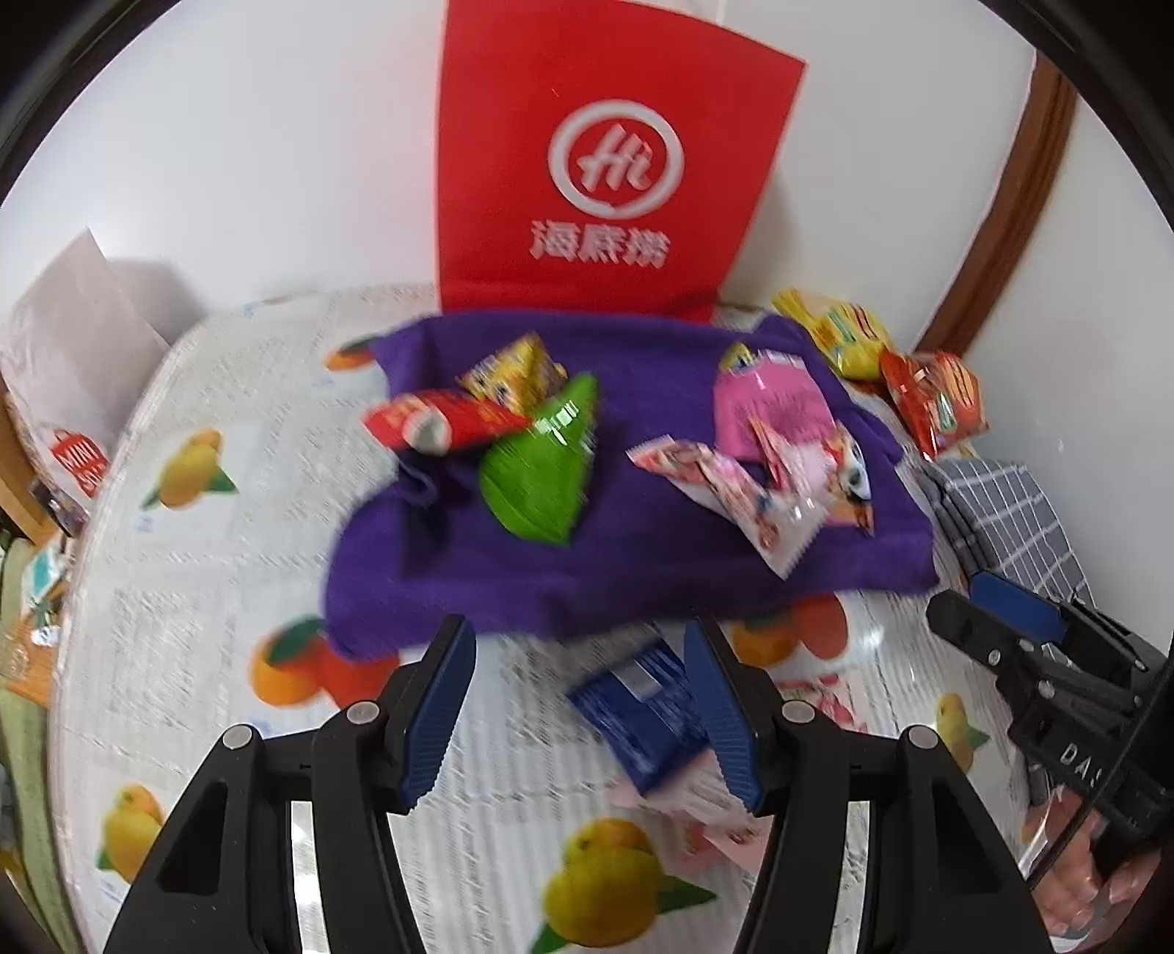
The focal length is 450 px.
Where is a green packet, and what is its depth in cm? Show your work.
Pixel: (536, 472)
Edge pixels: (523, 538), (547, 401)
Span in pixels = sqrt((547 - 523)**2 + (538 - 401)**2) = 139 px
Real span ~ 6.8 cm
Depth = focal length * real span / span in pixels = 450 * 6.8 / 139 = 22.0 cm
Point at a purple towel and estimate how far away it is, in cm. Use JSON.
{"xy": [422, 551], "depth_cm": 19.6}
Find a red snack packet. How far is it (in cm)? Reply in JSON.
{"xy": [430, 422], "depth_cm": 18.9}
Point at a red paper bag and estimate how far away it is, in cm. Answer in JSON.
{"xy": [609, 137], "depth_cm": 20.4}
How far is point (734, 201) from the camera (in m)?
0.25
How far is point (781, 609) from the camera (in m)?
0.23
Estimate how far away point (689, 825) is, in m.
0.16
